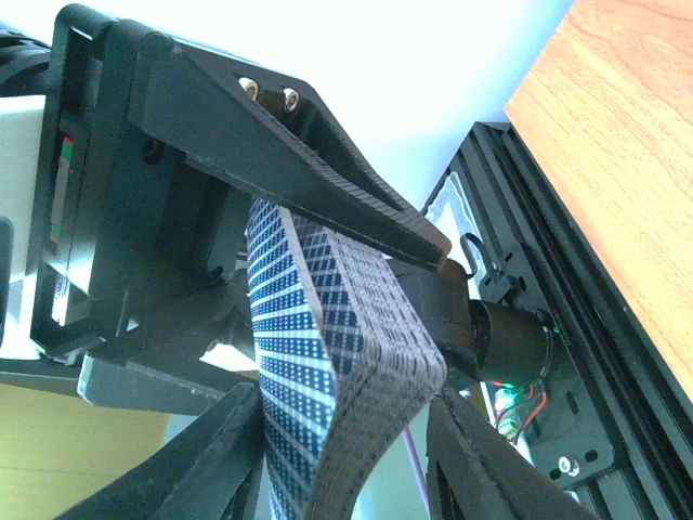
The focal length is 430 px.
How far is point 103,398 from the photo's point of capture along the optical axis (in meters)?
0.122

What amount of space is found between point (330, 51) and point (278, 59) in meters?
0.058

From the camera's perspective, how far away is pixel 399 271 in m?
0.297

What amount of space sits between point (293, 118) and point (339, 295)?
73mm

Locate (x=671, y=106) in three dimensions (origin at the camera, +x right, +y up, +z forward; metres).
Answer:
(0.213, 0.100, 0.275)

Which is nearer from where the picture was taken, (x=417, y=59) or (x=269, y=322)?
(x=269, y=322)

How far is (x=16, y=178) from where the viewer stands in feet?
0.339

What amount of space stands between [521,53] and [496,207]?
0.584ft

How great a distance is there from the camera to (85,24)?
0.094 meters

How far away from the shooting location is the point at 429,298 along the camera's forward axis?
28.0 cm

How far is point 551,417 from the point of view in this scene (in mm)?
307

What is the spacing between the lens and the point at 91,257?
108mm

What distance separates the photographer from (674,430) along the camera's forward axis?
0.252 meters

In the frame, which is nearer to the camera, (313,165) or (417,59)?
(313,165)

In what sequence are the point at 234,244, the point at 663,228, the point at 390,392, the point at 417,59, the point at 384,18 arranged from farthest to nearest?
the point at 417,59 > the point at 384,18 > the point at 663,228 > the point at 234,244 > the point at 390,392

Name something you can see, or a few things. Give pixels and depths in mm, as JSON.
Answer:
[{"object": "deck", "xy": [325, 325], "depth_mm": 70}, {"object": "black rail", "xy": [585, 358], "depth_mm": 300}]

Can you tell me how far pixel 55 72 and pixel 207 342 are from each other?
8.7 cm

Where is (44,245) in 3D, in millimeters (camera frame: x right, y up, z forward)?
(-83, 4, 115)
